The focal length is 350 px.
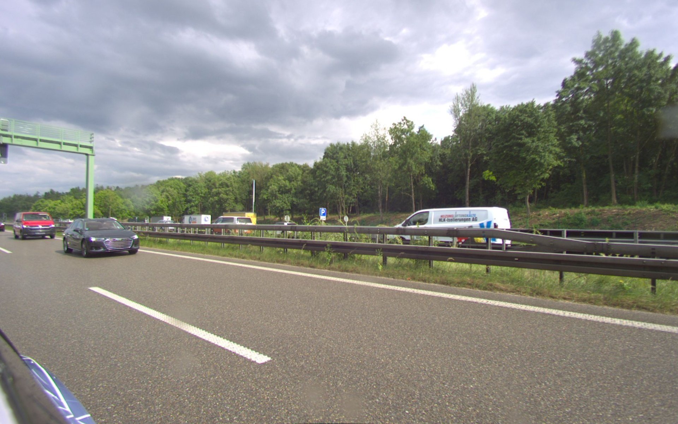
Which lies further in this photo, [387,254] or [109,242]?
[109,242]

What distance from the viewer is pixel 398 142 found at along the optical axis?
1957 inches

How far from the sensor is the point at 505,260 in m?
6.97

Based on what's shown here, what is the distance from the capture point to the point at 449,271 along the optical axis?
7.95 meters

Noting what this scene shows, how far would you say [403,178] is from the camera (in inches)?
1961

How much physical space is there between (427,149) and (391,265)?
170 ft

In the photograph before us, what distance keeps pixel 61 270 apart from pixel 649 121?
47.9 m

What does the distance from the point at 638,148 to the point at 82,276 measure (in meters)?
46.5

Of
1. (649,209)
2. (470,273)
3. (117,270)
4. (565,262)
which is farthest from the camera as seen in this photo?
(649,209)

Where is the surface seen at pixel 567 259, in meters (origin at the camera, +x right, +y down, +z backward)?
(4.10, 0.83, -6.19)

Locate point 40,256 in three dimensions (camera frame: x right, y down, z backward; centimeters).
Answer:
(-1166, 178, -1403)

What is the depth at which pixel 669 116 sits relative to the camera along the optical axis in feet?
110

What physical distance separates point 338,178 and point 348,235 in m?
58.2

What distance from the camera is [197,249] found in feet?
47.8

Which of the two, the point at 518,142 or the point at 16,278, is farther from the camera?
the point at 518,142

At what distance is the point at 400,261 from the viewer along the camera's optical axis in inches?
359

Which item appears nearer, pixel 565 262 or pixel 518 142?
pixel 565 262

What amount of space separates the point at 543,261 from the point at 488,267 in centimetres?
164

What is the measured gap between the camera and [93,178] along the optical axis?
30252mm

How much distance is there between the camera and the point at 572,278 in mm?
7479

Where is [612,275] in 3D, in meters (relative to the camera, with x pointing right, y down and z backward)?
(4.71, 1.06, -5.96)

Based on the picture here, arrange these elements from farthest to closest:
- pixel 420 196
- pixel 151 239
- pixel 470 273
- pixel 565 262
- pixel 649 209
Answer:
pixel 420 196, pixel 649 209, pixel 151 239, pixel 470 273, pixel 565 262

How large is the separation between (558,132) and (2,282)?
43.5 metres
